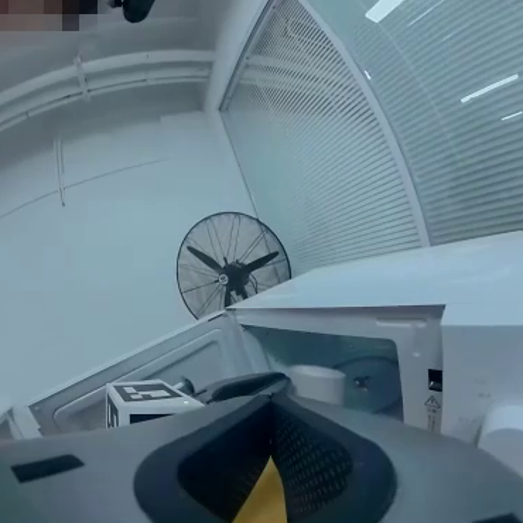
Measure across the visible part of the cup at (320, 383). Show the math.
Physical span ~ 7.0 cm
Edge pixels: (288, 377), (344, 388)
Span in pixels = sqrt((344 - 288)**2 + (388 - 377)**2) = 57 px
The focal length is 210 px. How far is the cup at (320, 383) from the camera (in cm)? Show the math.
Depth = focal length * physical span / span in pixels = 210 * 7.0 / 57 = 25.8 cm
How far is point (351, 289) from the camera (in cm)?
23.9
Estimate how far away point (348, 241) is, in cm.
91.6
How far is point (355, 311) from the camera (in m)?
0.18
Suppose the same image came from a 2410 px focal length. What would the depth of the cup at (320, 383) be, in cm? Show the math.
Depth = focal length * physical span / span in pixels = 2410 * 7.0 / 57 = 296.0 cm
